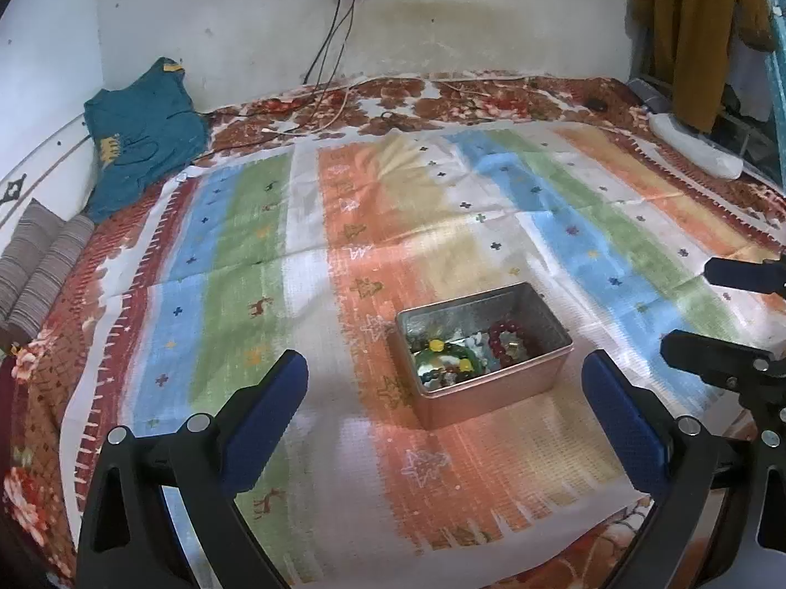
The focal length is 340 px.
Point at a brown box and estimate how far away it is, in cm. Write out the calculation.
Location: (473, 313)
Opposite edges: (465, 296), (502, 406)
Apparent size = sqrt((502 - 465)^2 + (406 - 296)^2) = 116 px
Physical size ≈ 11.0 cm
Distance from the camera = focal length * physical size / apparent size = 340 * 11.0 / 116 = 32.2 cm
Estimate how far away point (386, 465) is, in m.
0.24
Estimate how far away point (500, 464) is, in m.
0.24
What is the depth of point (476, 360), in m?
0.33
